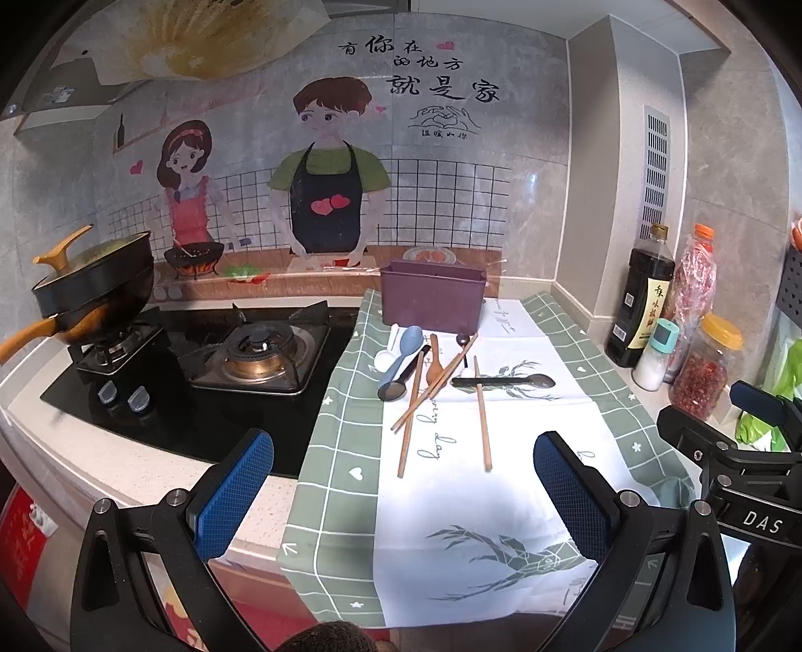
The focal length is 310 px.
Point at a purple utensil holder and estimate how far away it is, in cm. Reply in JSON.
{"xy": [427, 295], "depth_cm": 53.3}
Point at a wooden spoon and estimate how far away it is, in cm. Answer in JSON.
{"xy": [435, 367], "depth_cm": 46.1}
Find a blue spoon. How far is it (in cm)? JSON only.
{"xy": [410, 342], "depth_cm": 52.0}
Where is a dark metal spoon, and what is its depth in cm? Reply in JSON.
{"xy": [541, 381], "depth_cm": 43.0}
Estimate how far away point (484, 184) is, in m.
0.586
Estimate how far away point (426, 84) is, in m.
0.474
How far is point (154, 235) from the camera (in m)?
0.621
